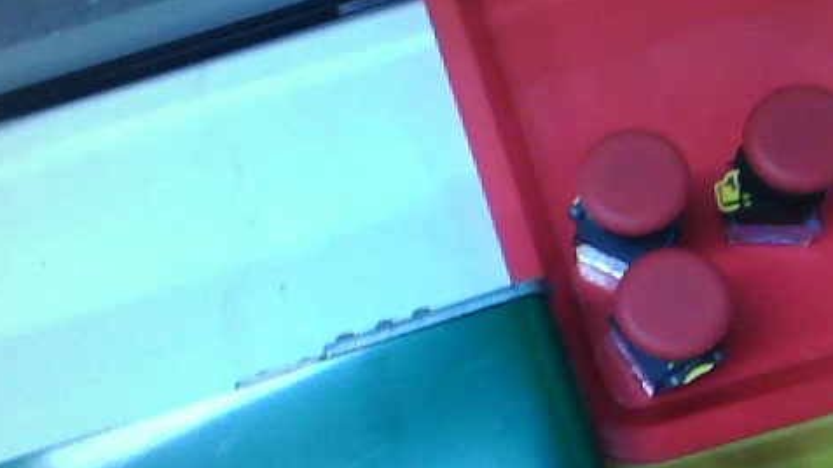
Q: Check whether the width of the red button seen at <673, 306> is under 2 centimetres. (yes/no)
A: no
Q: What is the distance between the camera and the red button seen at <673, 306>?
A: About 10.9 inches from the camera.
